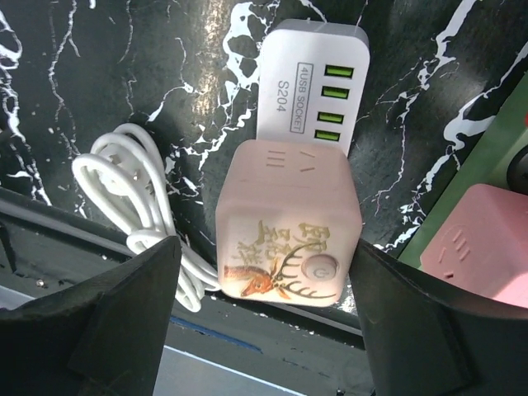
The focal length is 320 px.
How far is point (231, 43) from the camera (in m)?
0.17
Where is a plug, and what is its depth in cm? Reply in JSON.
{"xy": [289, 216], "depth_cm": 12.0}
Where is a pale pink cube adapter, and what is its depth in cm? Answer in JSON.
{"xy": [477, 252], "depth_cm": 14.0}
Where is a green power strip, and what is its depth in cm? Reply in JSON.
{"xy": [505, 138], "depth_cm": 15.4}
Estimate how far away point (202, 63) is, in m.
0.18
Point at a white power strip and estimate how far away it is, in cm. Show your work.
Position in the image: (314, 66)
Endpoints: (260, 74), (361, 92)
Span in pixels = sqrt((361 - 260)**2 + (92 - 74)**2) = 103 px
Real span ~ 4.7 cm
Distance = focal length * real span / span in pixels = 320 * 4.7 / 103 = 14.6 cm
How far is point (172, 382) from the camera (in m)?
0.44
